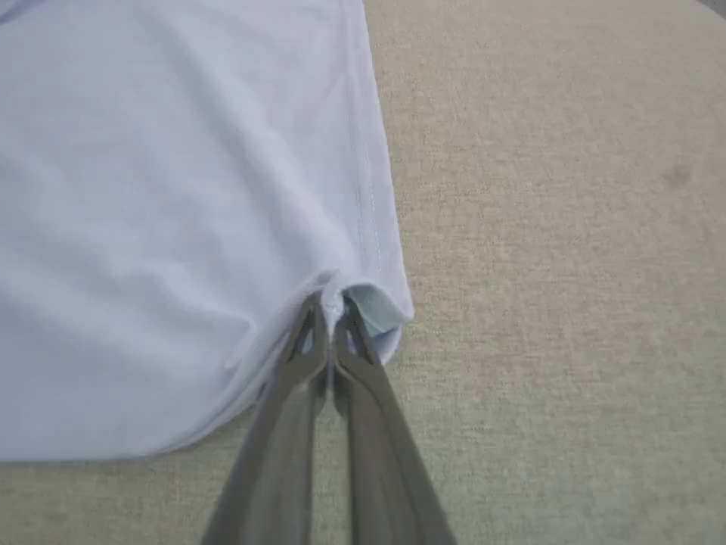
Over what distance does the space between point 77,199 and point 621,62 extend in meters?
0.32

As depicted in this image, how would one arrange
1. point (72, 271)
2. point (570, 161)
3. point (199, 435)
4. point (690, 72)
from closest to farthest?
point (199, 435) < point (72, 271) < point (570, 161) < point (690, 72)

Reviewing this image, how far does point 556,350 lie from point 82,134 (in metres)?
0.25

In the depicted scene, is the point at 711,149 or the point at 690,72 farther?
the point at 690,72

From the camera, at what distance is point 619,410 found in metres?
0.14

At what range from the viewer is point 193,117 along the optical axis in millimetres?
194

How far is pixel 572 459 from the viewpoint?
0.13m

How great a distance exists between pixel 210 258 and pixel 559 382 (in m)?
0.14

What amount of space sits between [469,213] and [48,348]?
18.5cm

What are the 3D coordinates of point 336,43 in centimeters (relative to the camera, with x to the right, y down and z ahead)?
(-1.6, -14.5, 23.4)

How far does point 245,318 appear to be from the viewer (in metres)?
0.14

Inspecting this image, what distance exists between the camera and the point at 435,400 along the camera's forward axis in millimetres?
136

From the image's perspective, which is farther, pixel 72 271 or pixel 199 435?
pixel 72 271

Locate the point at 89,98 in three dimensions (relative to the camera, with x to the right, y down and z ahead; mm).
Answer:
(-160, -103, 198)

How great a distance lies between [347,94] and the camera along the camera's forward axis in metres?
0.21

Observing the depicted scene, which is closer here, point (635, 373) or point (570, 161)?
point (635, 373)

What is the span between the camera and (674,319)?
0.523 feet

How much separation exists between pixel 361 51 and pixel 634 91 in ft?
0.52

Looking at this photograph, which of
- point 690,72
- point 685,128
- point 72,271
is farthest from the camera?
point 690,72

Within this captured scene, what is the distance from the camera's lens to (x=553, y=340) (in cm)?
15.0

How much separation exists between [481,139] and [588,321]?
0.10m

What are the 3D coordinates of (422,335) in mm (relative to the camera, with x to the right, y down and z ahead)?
(22, 24, 146)

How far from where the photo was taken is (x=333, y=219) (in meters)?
0.17
